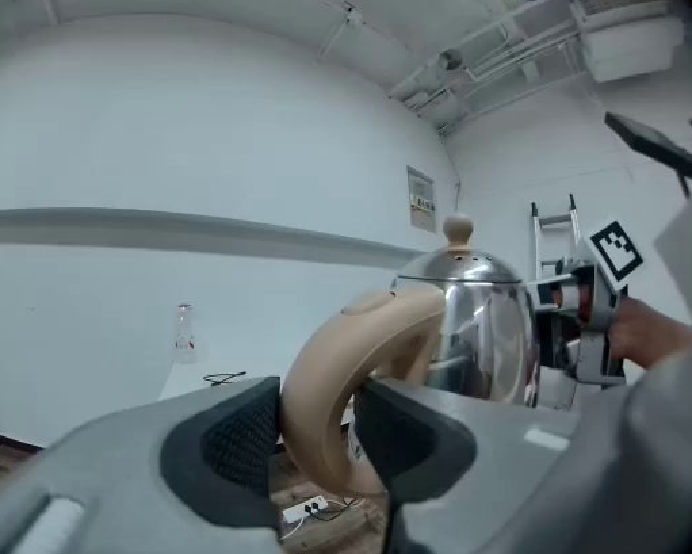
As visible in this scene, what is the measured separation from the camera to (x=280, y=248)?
45.38 inches

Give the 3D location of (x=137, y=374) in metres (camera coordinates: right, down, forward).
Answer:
(-1.014, 0.486, 0.642)

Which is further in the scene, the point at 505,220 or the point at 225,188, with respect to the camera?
the point at 505,220

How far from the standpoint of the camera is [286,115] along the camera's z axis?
103.9 cm

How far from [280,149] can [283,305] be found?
904mm

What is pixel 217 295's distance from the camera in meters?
0.929

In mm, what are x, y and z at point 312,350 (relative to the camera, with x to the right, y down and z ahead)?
(-15, 33, 86)

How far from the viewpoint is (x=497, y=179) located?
1809mm

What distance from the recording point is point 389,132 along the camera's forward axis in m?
1.589

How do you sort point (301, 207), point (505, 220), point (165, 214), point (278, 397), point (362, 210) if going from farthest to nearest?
point (505, 220) → point (362, 210) → point (301, 207) → point (165, 214) → point (278, 397)

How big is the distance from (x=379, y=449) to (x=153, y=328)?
115.9 cm

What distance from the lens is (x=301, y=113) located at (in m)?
1.099

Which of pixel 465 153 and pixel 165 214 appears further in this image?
pixel 465 153

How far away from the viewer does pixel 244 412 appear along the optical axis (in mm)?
58

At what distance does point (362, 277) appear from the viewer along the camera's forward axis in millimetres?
1498

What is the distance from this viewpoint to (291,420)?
0.077 metres

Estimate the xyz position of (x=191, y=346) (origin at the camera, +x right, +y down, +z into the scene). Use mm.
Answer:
(-717, 327, 768)

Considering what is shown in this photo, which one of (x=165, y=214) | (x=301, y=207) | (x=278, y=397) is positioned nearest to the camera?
(x=278, y=397)

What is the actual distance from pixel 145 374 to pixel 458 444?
4.155 feet

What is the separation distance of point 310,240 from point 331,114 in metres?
0.936

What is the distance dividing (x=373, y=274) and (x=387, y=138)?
1.166m

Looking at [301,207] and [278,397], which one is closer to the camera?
[278,397]

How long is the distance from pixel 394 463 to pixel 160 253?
46.41 inches
